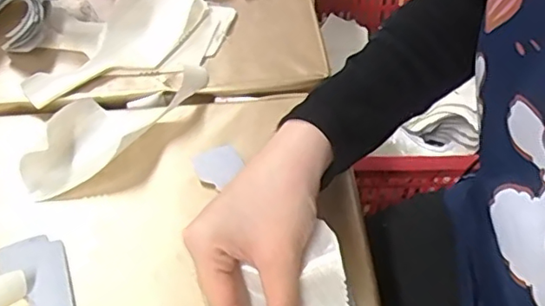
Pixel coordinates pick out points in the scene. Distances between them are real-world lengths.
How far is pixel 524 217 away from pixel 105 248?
0.260m

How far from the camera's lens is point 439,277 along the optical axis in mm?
453

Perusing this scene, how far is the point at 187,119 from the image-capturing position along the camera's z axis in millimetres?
466

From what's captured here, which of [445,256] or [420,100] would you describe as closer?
[420,100]

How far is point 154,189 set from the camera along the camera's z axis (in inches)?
16.67

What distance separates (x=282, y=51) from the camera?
19.94 inches

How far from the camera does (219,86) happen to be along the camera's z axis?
18.94 inches

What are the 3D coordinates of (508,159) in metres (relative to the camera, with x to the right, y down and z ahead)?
(0.131, 0.003, 0.328)

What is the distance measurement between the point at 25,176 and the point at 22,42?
0.131m

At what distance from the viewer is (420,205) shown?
51.7 cm

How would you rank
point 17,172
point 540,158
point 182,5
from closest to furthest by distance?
1. point 540,158
2. point 17,172
3. point 182,5

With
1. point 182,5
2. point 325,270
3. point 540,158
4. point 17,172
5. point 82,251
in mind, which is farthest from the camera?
point 182,5

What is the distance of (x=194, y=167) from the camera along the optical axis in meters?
0.433

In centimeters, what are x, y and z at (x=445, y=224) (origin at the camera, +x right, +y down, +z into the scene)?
(14.0, 5.7, 48.2)

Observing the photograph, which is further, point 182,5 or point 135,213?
point 182,5

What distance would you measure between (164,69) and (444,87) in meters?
0.229

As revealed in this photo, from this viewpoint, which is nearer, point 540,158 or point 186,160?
point 540,158

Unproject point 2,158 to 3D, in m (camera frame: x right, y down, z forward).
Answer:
(-0.211, 0.004, 0.438)

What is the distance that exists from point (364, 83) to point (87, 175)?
0.692 ft

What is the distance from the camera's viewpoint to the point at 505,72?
1.033ft

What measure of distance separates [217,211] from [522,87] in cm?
17.9

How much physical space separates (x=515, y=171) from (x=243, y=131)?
207mm

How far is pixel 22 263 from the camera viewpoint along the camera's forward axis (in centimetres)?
37.8
